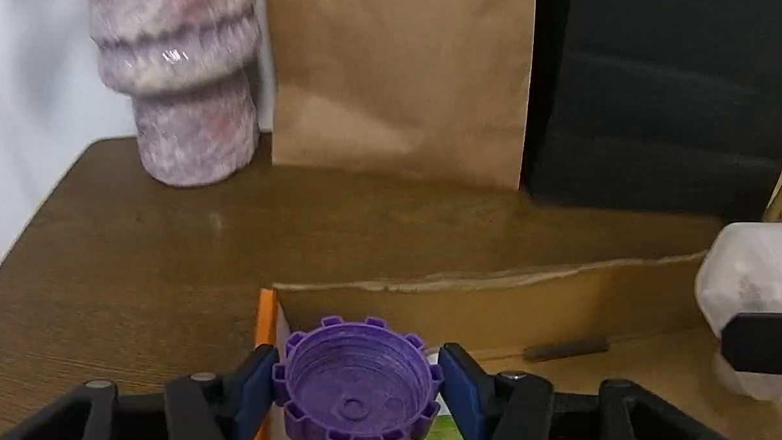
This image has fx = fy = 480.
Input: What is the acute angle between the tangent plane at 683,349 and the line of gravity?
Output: Around 89 deg.
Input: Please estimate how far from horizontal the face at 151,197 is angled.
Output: Around 0 deg.
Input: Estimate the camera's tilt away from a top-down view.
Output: Around 49 deg.
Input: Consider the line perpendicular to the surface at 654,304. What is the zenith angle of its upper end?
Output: Around 88 deg.
